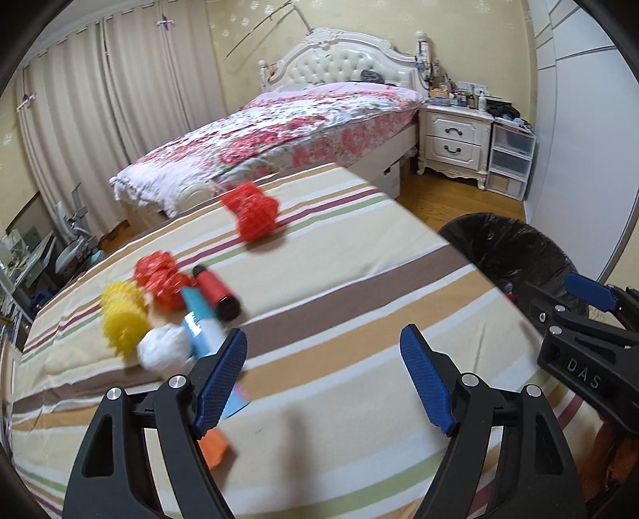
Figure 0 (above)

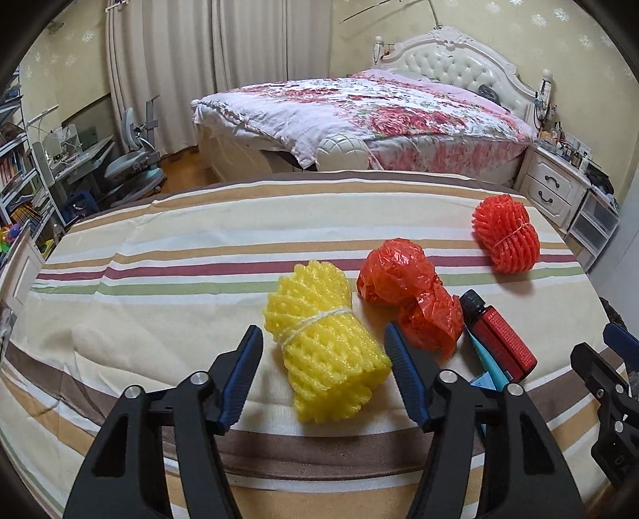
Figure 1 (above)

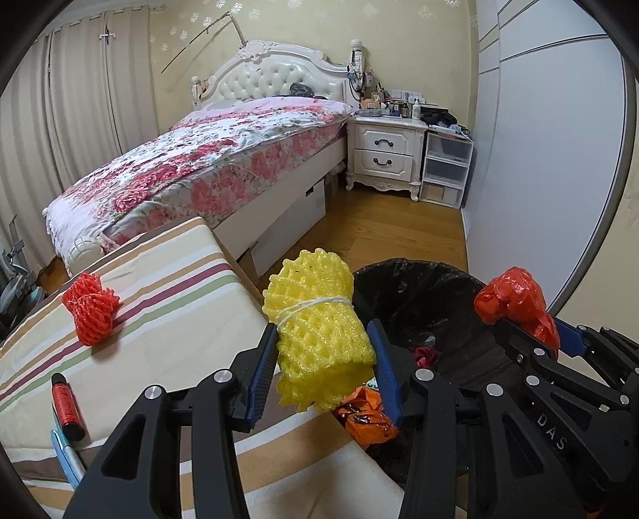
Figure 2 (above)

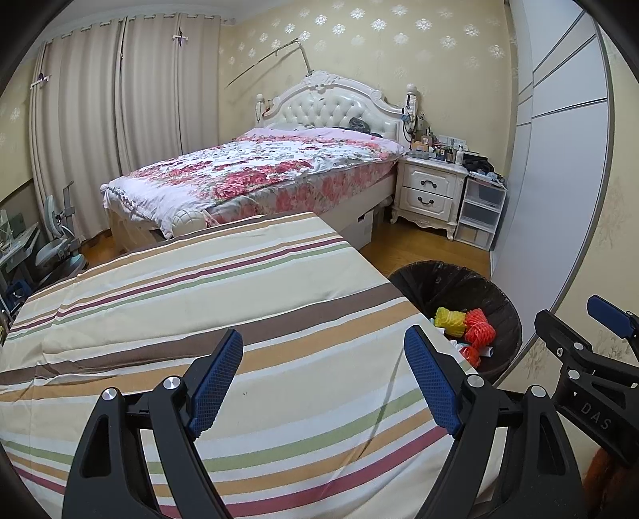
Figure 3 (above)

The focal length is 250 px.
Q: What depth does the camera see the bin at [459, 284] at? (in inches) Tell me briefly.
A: Estimated at 18.2 inches.
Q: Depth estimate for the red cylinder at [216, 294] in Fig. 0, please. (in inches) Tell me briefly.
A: Roughly 7.1 inches from the viewpoint.
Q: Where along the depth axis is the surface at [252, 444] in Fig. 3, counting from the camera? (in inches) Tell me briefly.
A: Maybe 5.8 inches.
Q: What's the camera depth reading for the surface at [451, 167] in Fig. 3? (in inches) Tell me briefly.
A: 60.2 inches from the camera.
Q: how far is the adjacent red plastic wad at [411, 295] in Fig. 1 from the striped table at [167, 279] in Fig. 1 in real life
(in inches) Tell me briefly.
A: My estimate is 7.3 inches.
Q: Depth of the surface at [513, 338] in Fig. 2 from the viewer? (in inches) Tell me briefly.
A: Depth: 4.2 inches.
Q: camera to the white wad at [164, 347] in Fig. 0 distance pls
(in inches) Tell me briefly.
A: Its depth is about 5.2 inches.
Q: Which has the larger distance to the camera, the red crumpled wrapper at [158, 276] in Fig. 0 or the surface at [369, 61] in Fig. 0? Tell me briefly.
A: The surface at [369, 61] in Fig. 0 sits farther back.
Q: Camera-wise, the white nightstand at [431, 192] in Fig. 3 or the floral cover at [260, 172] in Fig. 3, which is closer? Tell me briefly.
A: Should be the floral cover.
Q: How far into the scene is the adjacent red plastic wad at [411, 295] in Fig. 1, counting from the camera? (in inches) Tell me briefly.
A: It's about 4.8 inches away.
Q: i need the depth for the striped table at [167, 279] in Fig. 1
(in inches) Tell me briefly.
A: Depth: 6.9 inches.
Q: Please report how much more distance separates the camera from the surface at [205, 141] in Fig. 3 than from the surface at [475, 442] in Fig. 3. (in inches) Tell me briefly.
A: The surface at [205, 141] in Fig. 3 is 101.6 inches farther back.
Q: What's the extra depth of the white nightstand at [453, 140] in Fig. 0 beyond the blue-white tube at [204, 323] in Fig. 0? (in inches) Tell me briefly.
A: 46.4 inches more distance.
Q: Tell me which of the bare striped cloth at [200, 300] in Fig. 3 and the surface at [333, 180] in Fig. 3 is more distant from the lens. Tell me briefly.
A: My answer is the surface at [333, 180] in Fig. 3.
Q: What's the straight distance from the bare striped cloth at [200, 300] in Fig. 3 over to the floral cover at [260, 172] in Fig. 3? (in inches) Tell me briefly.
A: Best guess: 25.8 inches.
